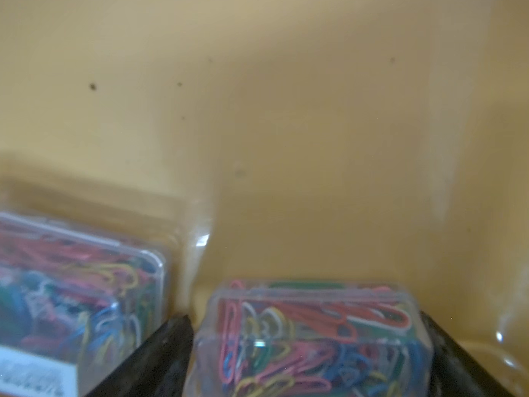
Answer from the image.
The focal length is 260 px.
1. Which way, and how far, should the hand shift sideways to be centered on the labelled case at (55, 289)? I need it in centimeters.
left 7.4
